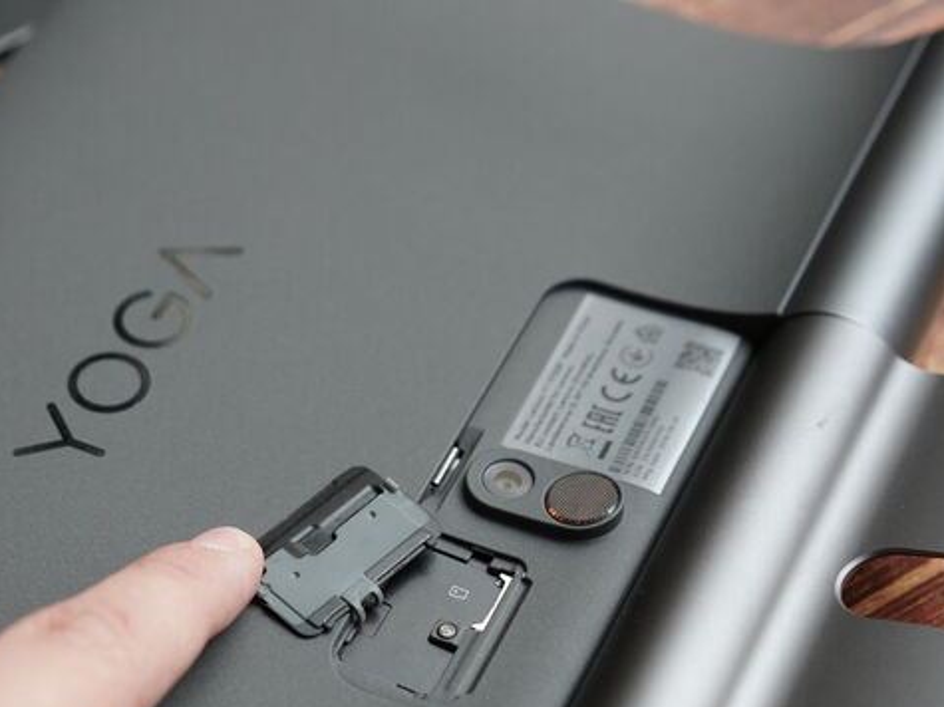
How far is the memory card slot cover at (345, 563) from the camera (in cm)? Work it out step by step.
Opposite edges: (393, 483), (278, 621)
Physical size: about 2.7 cm
Apparent size = sqrt((393 - 278)^2 + (621 - 483)^2) = 180 px
Focal length: about 2510 px
Distance = focal length * physical size / apparent size = 2510 * 2.7 / 180 = 37.6 cm
